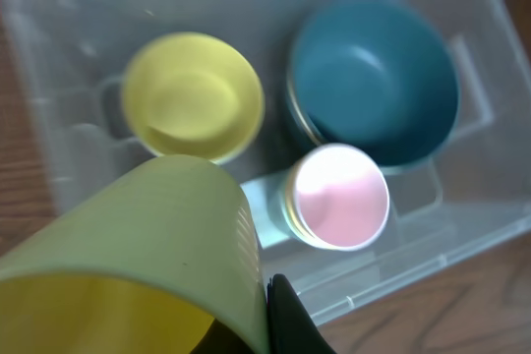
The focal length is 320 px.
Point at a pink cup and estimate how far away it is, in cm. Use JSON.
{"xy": [335, 210], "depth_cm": 28.9}
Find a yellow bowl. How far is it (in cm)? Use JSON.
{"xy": [193, 101], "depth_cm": 31.9}
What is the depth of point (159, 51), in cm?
28.3
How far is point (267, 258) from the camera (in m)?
0.339
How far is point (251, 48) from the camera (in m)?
0.373
